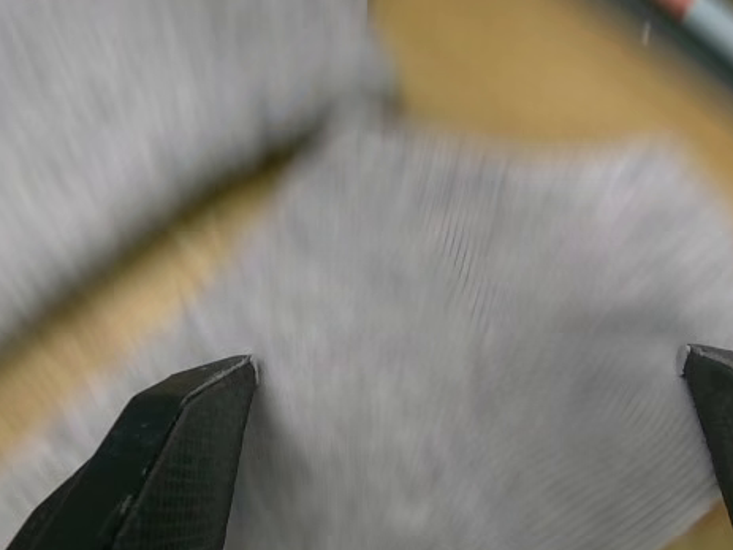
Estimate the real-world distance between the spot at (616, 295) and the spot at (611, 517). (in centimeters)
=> Roughly 3.8 centimeters in a straight line.
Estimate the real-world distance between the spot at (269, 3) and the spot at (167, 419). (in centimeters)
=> Roughly 8.9 centimeters in a straight line.
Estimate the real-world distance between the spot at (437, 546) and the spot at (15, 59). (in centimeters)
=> Roughly 11.8 centimeters in a straight line.
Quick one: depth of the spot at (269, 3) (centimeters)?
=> Roughly 12.6 centimeters.
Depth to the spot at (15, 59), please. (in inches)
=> Looks like 4.9 inches.
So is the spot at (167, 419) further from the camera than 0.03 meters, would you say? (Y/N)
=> Y
